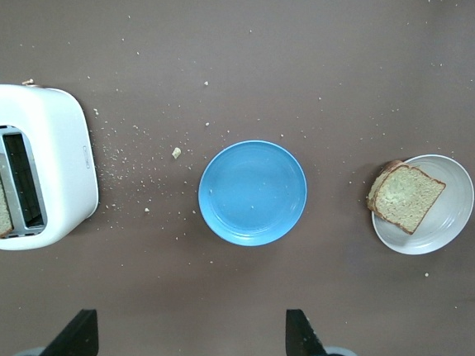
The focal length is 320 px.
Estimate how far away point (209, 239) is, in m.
0.624
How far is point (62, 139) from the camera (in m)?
0.447
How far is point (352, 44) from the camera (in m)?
0.547
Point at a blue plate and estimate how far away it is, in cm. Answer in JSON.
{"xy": [252, 192], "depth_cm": 59.8}
